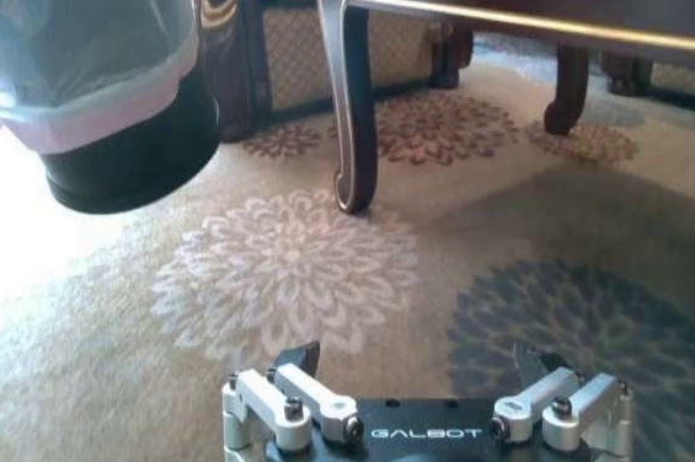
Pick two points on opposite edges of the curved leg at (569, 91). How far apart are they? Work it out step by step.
Real span ≈ 8.0 cm
Edges: (556, 89), (585, 94)
Span in the image = √((585 − 556)² + (94 − 89)²) = 29 px
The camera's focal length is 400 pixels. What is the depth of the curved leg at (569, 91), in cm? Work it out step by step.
Distance = focal length × real span / span in the image = 400 × 8.0 / 29 = 110.3 cm
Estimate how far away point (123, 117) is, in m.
0.382
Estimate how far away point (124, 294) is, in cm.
63.0
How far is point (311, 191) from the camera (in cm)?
91.5
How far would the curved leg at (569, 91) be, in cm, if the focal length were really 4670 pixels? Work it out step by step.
Distance = focal length × real span / span in the image = 4670 × 8.0 / 29 = 1288.3 cm
